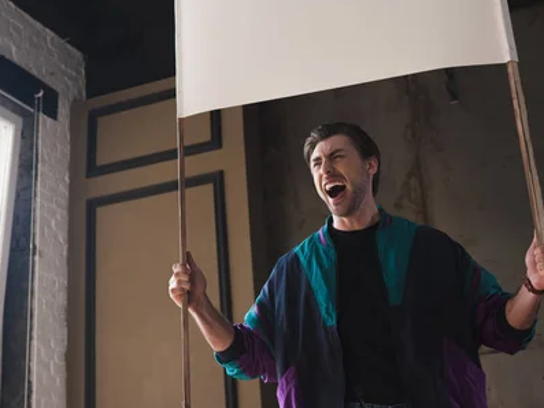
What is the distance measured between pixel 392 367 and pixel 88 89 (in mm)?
2398

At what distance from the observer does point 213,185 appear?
3.29 meters

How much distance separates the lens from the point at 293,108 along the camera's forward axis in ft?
11.4

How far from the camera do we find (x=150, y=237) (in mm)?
3364

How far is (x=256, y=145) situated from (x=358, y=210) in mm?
1358

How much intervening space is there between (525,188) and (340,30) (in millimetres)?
1354

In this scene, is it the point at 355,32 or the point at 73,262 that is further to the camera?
the point at 73,262

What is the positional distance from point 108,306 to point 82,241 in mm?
312

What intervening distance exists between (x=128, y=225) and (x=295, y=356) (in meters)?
1.61

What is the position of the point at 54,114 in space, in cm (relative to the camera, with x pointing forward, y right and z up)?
(359, -95, 39)

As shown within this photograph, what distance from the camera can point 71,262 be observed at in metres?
3.48

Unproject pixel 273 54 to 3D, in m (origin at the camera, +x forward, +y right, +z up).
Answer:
(1.98, 0.00, 0.36)

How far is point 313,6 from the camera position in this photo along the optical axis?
1.99 metres

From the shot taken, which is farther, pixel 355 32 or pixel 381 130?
pixel 381 130

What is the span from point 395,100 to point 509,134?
48 cm

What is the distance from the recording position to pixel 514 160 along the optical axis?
3.03m

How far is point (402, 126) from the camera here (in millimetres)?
3245

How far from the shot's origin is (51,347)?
3294mm

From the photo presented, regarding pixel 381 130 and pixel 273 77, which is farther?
pixel 381 130

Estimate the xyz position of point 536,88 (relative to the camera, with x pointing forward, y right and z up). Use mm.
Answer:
(3094, 999, 437)

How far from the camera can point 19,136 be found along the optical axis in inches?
137
